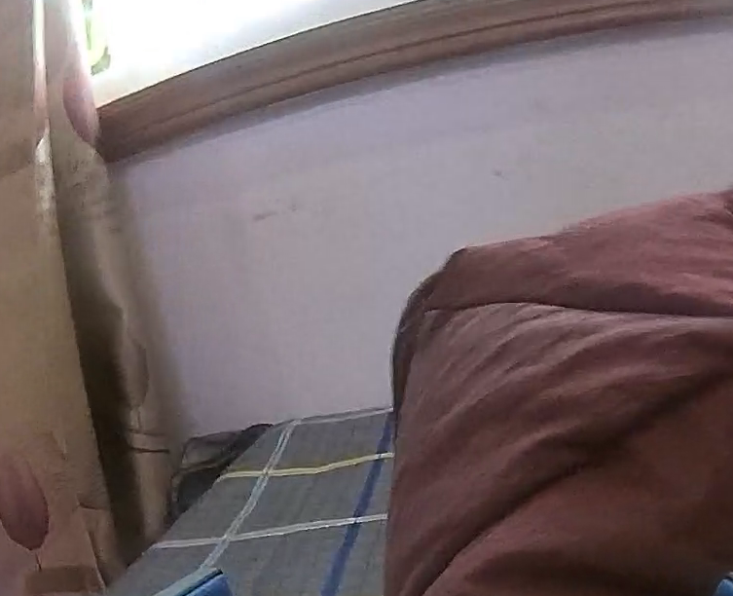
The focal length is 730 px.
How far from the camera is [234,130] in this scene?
0.707m

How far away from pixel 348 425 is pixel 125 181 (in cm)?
35.2

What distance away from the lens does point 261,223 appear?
0.715 metres

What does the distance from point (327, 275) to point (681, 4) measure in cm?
42.0

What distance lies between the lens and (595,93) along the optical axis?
2.033 feet

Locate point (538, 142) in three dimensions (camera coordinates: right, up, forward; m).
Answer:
(0.150, 0.142, 0.638)

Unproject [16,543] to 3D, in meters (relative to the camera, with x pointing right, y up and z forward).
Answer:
(-0.363, -0.229, 0.649)

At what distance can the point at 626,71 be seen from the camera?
0.609m

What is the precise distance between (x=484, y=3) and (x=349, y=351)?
13.88 inches

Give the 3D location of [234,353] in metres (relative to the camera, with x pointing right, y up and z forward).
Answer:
(-0.136, -0.055, 0.744)

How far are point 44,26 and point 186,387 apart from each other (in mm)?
408

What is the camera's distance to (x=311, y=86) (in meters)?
0.675

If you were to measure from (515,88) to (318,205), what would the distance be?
0.213 m

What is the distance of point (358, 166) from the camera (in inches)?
26.83

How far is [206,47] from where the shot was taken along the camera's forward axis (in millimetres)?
776

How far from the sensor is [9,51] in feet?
1.966

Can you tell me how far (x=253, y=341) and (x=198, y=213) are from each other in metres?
0.142

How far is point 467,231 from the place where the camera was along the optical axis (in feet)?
2.185
